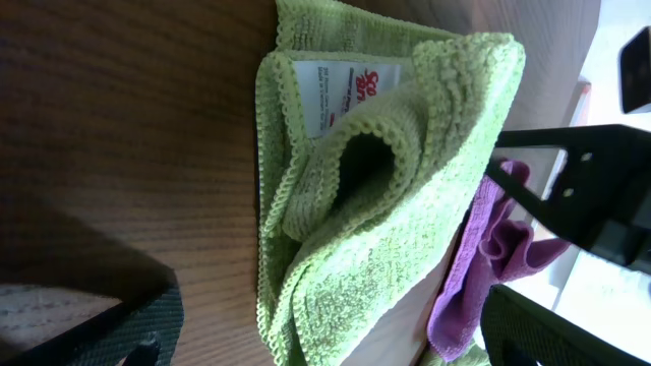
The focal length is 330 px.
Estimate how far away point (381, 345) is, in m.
0.262
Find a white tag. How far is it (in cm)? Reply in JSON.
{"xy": [338, 82], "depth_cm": 10.1}
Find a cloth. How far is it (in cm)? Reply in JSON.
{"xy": [500, 257], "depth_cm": 39.0}
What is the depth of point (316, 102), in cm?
9.7
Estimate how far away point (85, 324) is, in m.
0.067
